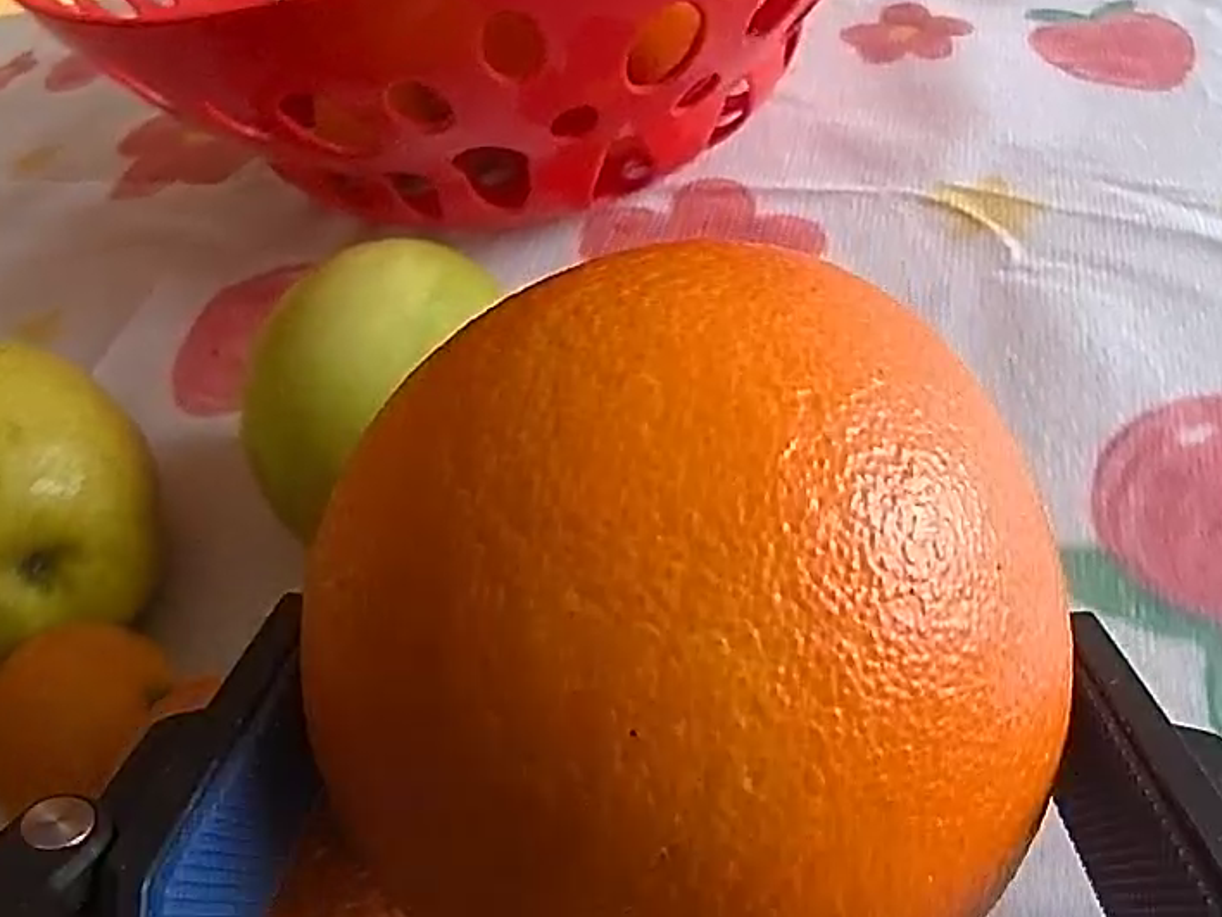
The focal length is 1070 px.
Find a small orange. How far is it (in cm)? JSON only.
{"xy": [691, 601], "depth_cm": 7.4}
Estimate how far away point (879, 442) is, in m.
0.083
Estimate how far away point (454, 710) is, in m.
0.075
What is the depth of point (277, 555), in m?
0.185
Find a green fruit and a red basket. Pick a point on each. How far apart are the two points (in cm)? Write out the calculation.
Green fruit: pixel (365, 313), depth ≈ 15.9 cm
Red basket: pixel (459, 87), depth ≈ 17.5 cm
Gap in the image plane ≈ 4.0 cm
Depth gap = 17.5 - 15.9 = 1.6 cm
Distance = sqrt(gap in the image plane^2 + depth gap^2) = sqrt(4.0^2 + 1.6^2) = 4.3 cm
